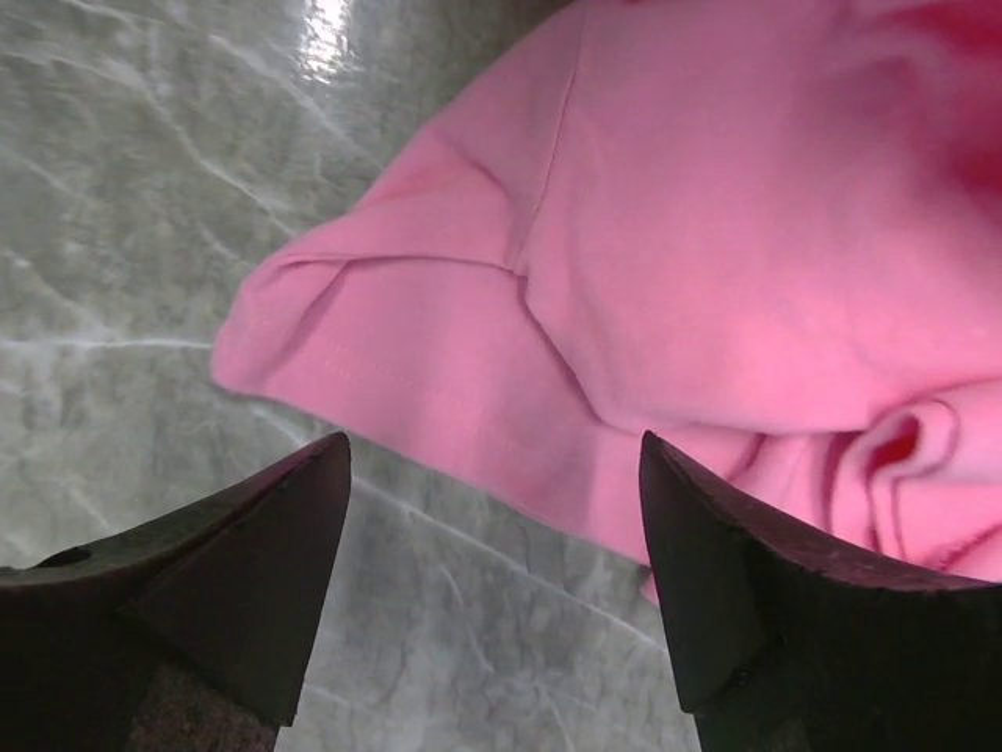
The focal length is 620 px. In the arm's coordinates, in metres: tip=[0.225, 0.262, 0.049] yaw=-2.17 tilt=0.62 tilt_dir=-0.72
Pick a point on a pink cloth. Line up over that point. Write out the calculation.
Pink cloth: at (700, 223)
Going straight down, the gripper lands at: (486, 406)
Offset right in the picture ≈ 0.057 m
Offset up in the picture ≈ 0.052 m
Picture right, in the arm's axes = (cos(yaw), sin(yaw)) = (cos(-2.17), sin(-2.17)) = (-0.564, -0.826)
Picture up, in the arm's axes = (-sin(yaw), cos(yaw)) = (0.826, -0.564)
Move = offset right · picture right + offset up · picture up = 0.057 · (-0.564, -0.826) + 0.052 · (0.826, -0.564) = (0.011, -0.076) m
Goal = tip + move = (0.225, 0.262) + (0.011, -0.076) = (0.236, 0.186) m
Distance to move = √(0.011² + (-0.076)²) = 0.077 m
Lined up before the move (within 0.02 m)? 0.077 ≥ 0.02, so no
